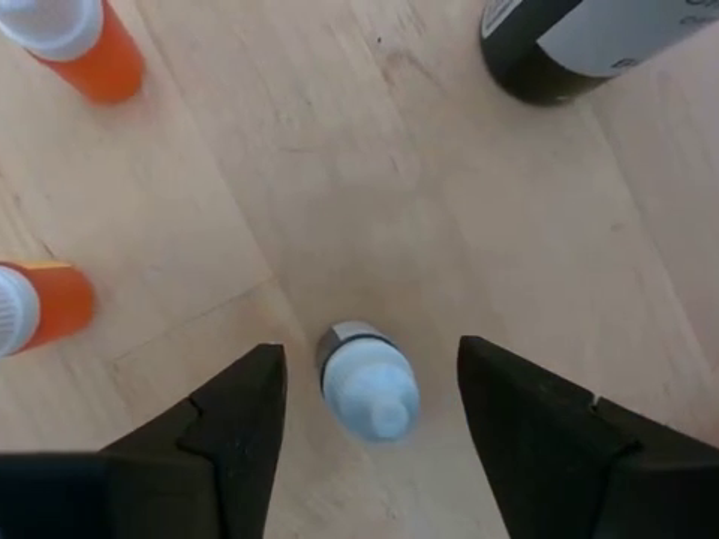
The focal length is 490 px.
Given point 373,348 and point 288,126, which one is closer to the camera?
point 373,348

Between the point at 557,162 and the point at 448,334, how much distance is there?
52 mm

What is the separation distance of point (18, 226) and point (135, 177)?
0.097 feet

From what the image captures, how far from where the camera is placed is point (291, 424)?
11.8cm

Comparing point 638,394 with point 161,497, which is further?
point 638,394

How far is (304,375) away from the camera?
0.388ft

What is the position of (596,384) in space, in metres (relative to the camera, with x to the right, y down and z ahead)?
(0.061, 0.030, 0.129)

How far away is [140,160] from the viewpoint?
0.112 m

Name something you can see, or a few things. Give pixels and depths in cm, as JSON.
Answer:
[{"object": "larger dark bottle", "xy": [595, 44], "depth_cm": 9.4}, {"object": "small white-capped bottle", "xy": [369, 384], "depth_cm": 8.0}]

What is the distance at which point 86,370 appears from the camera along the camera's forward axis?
111 mm

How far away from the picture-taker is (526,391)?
7.9 cm

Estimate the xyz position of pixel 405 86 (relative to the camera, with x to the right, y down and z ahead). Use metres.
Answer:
(0.011, -0.045, 0.121)

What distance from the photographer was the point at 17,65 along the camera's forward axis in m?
0.108

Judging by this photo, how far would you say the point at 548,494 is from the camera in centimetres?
7.3

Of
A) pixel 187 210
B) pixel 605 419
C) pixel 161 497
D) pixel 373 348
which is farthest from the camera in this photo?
pixel 187 210

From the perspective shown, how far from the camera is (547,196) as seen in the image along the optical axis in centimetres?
12.7

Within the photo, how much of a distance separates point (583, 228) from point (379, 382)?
7.8 cm
